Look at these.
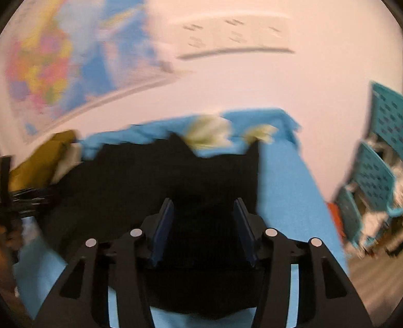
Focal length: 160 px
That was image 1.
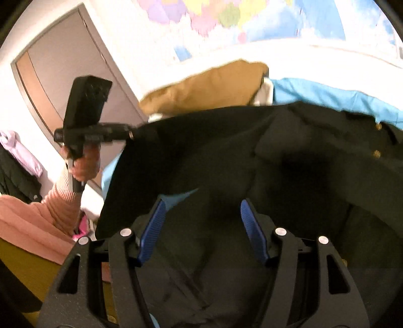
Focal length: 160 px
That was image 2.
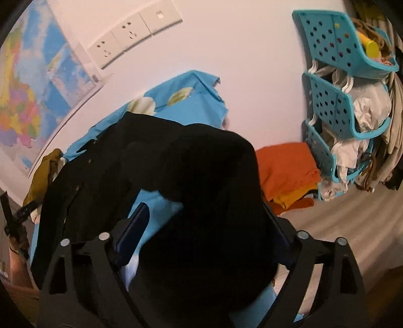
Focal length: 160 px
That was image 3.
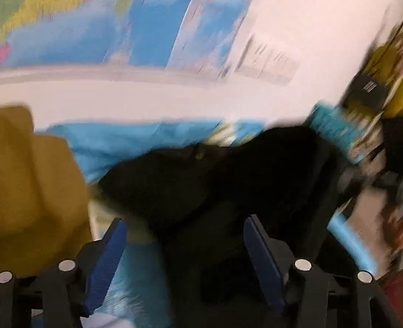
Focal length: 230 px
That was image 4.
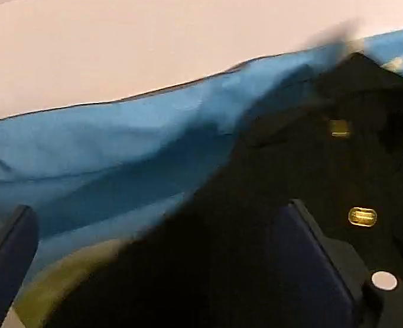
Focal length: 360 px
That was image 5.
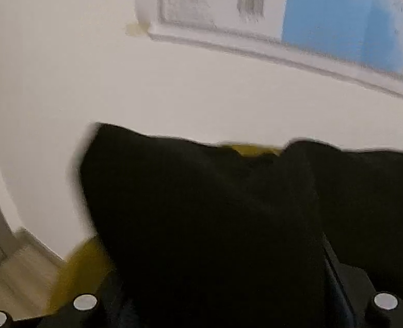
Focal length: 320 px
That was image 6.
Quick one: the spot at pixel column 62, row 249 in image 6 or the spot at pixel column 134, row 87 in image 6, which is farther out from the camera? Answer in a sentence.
For the spot at pixel column 134, row 87 in image 6 versus the spot at pixel column 62, row 249 in image 6, the deeper object is the spot at pixel column 62, row 249 in image 6.
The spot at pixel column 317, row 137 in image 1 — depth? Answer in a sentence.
The spot at pixel column 317, row 137 in image 1 appears at a camera distance of 15.4 inches.
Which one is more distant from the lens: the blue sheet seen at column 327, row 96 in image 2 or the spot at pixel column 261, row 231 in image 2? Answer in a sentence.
Of the pair the blue sheet seen at column 327, row 96 in image 2 and the spot at pixel column 261, row 231 in image 2, the one farther out is the blue sheet seen at column 327, row 96 in image 2.
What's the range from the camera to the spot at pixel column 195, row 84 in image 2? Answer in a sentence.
The spot at pixel column 195, row 84 in image 2 is at a depth of 12.8 inches.
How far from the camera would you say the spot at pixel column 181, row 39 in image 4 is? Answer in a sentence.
Measured from the camera, the spot at pixel column 181, row 39 in image 4 is 13.7 inches away.
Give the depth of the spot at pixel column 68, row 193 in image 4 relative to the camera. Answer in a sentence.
The camera sees the spot at pixel column 68, row 193 in image 4 at a depth of 7.2 inches.
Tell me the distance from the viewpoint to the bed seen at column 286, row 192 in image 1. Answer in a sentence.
Seen from the camera, the bed seen at column 286, row 192 in image 1 lies at a depth of 8.0 inches.
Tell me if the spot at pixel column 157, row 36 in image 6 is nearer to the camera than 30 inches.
yes
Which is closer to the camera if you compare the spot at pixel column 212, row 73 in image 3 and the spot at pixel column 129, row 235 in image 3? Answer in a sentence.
Between the spot at pixel column 212, row 73 in image 3 and the spot at pixel column 129, row 235 in image 3, the one closer to the camera is the spot at pixel column 129, row 235 in image 3.
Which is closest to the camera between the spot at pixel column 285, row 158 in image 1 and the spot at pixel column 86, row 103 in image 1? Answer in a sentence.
Comparing how far the spot at pixel column 285, row 158 in image 1 and the spot at pixel column 86, row 103 in image 1 are from the camera, the nearer is the spot at pixel column 285, row 158 in image 1.
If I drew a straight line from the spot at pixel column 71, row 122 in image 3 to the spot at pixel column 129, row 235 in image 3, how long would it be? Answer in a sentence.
The spot at pixel column 129, row 235 in image 3 lies at a distance from the spot at pixel column 71, row 122 in image 3 of about 23.5 inches.
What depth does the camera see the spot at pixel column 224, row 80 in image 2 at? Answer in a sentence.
The spot at pixel column 224, row 80 in image 2 sits 11.3 inches from the camera.
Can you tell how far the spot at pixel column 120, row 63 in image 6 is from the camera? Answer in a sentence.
Measured from the camera, the spot at pixel column 120, row 63 in image 6 is 14.6 inches away.
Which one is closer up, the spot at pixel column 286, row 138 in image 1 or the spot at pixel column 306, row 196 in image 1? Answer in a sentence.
Comparing how far the spot at pixel column 286, row 138 in image 1 and the spot at pixel column 306, row 196 in image 1 are from the camera, the nearer is the spot at pixel column 306, row 196 in image 1.
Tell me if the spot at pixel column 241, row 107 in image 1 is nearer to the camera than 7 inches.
no
